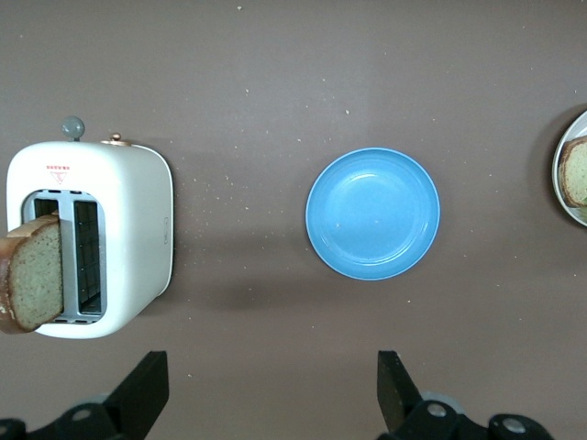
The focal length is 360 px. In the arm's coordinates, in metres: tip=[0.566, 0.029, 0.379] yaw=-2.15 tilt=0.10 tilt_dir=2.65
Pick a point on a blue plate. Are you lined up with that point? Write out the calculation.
Blue plate: at (373, 205)
Going straight down, the gripper lands at: (287, 216)
Offset right in the picture ≈ 0.131 m
Offset up in the picture ≈ 0.015 m
Picture right, in the arm's axes = (cos(yaw), sin(yaw)) = (cos(-2.15), sin(-2.15)) = (-0.547, -0.837)
Picture up, in the arm's axes = (-sin(yaw), cos(yaw)) = (0.837, -0.547)
Move = offset right × picture right + offset up × picture up = 0.131 × (-0.547, -0.837) + 0.015 × (0.837, -0.547) = (-0.059, -0.118) m
Goal = tip + move = (0.566, 0.029) + (-0.059, -0.118) = (0.507, -0.089) m
Length of the move = √((-0.059)² + (-0.118)²) = 0.132 m
Lined up (within 0.02 m)? 0.132 ≥ 0.02, so no
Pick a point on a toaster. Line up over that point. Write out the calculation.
Toaster: at (108, 188)
Going straight down, the gripper lands at: (287, 216)
Offset right in the picture ≈ -0.185 m
Offset up in the picture ≈ 0.062 m
Picture right, in the arm's axes = (cos(yaw), sin(yaw)) = (cos(-2.15), sin(-2.15)) = (-0.547, -0.837)
Picture up, in the arm's axes = (-sin(yaw), cos(yaw)) = (0.837, -0.547)
Move = offset right × picture right + offset up × picture up = -0.185 × (-0.547, -0.837) + 0.062 × (0.837, -0.547) = (0.153, 0.121) m
Goal = tip + move = (0.566, 0.029) + (0.153, 0.121) = (0.719, 0.150) m
Length of the move = √(0.153² + 0.121²) = 0.195 m
Lined up already (within 0.02 m)? 0.195 ≥ 0.02, so no
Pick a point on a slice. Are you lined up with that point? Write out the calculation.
Slice: at (31, 283)
Going straight down, the gripper lands at: (287, 216)
Offset right in the picture ≈ -0.248 m
Offset up in the picture ≈ -0.027 m
Picture right, in the arm's axes = (cos(yaw), sin(yaw)) = (cos(-2.15), sin(-2.15)) = (-0.547, -0.837)
Picture up, in the arm's axes = (-sin(yaw), cos(yaw)) = (0.837, -0.547)
Move = offset right × picture right + offset up × picture up = -0.248 × (-0.547, -0.837) + (-0.027) × (0.837, -0.547) = (0.113, 0.222) m
Goal = tip + move = (0.566, 0.029) + (0.113, 0.222) = (0.679, 0.251) m
Length of the move = √(0.113² + 0.222²) = 0.249 m
Lined up (within 0.02 m)? 0.249 ≥ 0.02, so no
